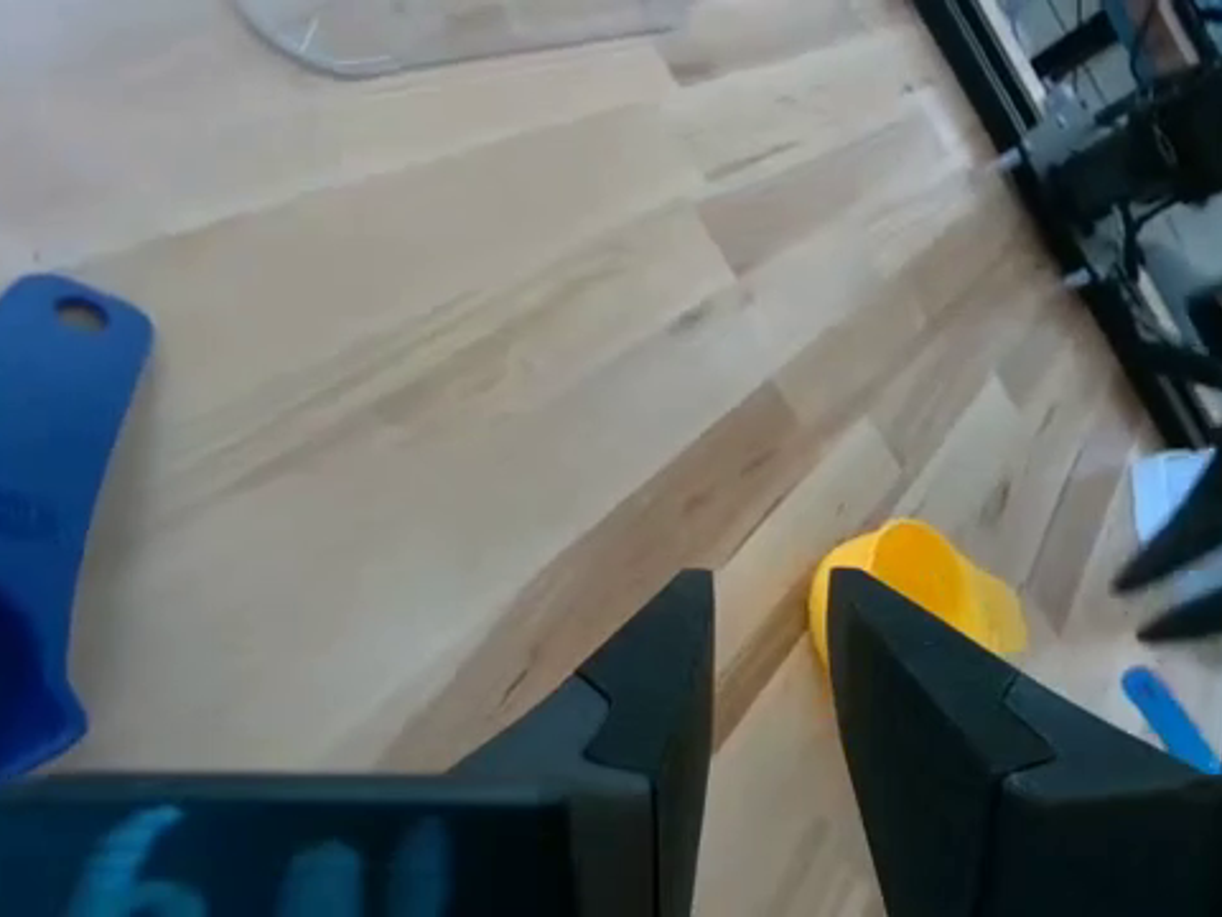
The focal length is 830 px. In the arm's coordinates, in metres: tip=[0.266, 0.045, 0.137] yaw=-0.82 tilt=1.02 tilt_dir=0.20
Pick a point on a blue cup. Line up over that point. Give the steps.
Blue cup: pixel (1, 434)
Spot straight below the gripper: (370, 739)
Offset right in the image ≈ -0.093 m
Offset up in the image ≈ 0.048 m
Image right, in the arm's axes = (cos(yaw), sin(yaw)) = (cos(-0.82), sin(-0.82)) = (0.682, -0.731)
Image up, in the arm's axes = (-sin(yaw), cos(yaw)) = (0.731, 0.682)
Move = offset right × image right + offset up × image up = -0.093 × (0.682, -0.731) + 0.048 × (0.731, 0.682) = (-0.028, 0.101) m
New position = tip + move = (0.266, 0.045) + (-0.028, 0.101) = (0.238, 0.146) m
Length of the move = √((-0.028)² + 0.101²) = 0.105 m
Lined up to begin with (within 0.02 m)? 0.105 ≥ 0.02, so no
